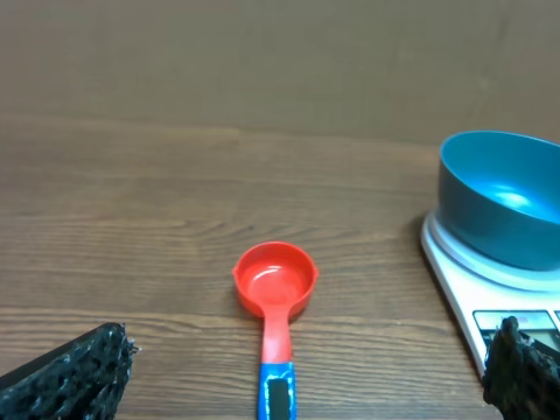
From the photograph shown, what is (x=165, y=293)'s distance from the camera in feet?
1.05

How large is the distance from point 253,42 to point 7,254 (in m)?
0.39

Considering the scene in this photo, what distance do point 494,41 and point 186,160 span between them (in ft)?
1.53

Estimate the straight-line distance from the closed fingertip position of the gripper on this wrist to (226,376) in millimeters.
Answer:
189

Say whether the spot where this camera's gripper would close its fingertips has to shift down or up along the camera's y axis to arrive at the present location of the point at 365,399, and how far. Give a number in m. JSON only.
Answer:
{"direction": "down", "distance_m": 0.093}

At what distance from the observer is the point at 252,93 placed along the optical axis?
575 millimetres

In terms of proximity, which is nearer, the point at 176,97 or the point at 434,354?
the point at 434,354

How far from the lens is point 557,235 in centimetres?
25.9

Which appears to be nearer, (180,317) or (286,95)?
(180,317)

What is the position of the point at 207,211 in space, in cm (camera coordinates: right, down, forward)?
(-7.7, 0.2, 41.7)

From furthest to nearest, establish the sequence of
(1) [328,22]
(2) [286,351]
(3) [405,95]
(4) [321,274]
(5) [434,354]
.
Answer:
(3) [405,95] > (1) [328,22] > (4) [321,274] > (5) [434,354] > (2) [286,351]

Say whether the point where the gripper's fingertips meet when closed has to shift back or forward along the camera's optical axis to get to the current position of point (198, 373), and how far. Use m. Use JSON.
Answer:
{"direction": "forward", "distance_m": 0.167}

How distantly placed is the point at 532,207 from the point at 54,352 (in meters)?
0.43

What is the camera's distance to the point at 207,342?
0.28 m

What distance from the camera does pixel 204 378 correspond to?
259mm

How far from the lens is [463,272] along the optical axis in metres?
0.32

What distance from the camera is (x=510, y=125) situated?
58.8 centimetres

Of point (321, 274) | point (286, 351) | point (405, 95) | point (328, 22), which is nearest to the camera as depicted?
point (286, 351)

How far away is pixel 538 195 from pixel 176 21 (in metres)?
0.50

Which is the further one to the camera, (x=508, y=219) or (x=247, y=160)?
(x=247, y=160)

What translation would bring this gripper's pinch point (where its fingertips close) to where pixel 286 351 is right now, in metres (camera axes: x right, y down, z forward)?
(-0.003, 0.061, 0.159)

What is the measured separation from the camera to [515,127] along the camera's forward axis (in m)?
0.59

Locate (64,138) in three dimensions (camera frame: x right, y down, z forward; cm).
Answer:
(-29.1, -9.8, 54.1)

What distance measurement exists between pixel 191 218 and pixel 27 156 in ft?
0.81

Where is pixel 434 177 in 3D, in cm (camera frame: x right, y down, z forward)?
(21.5, -4.5, 51.0)

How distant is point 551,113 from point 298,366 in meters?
0.59

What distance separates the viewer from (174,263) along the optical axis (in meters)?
0.35
